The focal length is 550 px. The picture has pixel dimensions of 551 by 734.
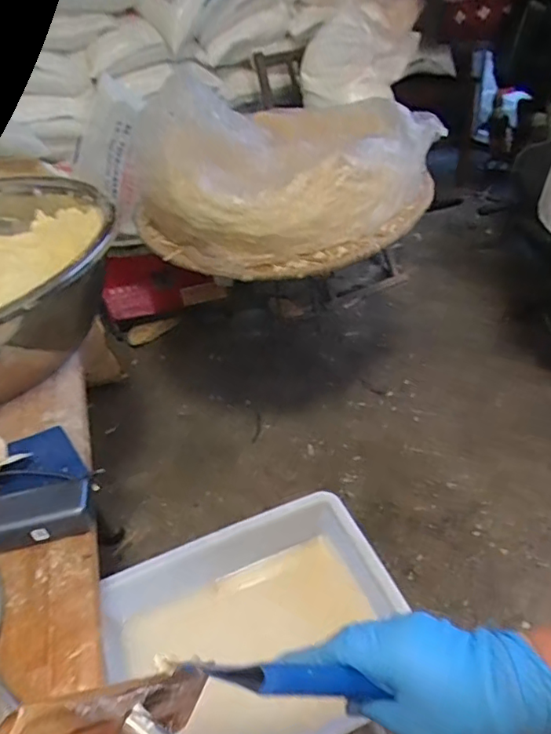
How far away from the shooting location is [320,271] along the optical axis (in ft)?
3.28

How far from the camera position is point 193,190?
3.364ft

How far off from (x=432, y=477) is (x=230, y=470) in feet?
1.64

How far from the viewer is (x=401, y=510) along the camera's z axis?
48.85 inches

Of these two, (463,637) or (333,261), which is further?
(333,261)

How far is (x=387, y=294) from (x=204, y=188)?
3.579 ft

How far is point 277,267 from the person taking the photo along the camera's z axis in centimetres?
100.8

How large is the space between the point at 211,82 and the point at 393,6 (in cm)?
85.4

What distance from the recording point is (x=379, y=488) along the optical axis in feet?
4.20

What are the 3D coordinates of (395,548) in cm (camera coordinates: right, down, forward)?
(25.3, 38.2, 115.2)

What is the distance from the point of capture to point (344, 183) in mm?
1015

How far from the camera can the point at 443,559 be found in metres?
1.13

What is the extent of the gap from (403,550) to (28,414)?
78.7 cm

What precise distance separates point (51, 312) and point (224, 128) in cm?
60.8

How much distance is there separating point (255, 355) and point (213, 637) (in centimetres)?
115.4

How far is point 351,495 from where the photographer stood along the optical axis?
1272 millimetres

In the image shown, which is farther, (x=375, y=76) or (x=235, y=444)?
(x=375, y=76)

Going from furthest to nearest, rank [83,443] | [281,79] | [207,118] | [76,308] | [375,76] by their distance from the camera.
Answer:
[281,79]
[375,76]
[207,118]
[76,308]
[83,443]

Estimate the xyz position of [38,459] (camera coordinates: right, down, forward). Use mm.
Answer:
(-301, 117, 696)

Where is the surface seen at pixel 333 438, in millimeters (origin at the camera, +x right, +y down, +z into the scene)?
(150, 185, 1412)

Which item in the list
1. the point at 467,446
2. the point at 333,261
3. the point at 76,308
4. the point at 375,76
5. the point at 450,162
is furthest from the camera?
the point at 450,162

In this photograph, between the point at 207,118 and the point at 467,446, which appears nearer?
the point at 207,118

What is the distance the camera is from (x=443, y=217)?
2.20 m
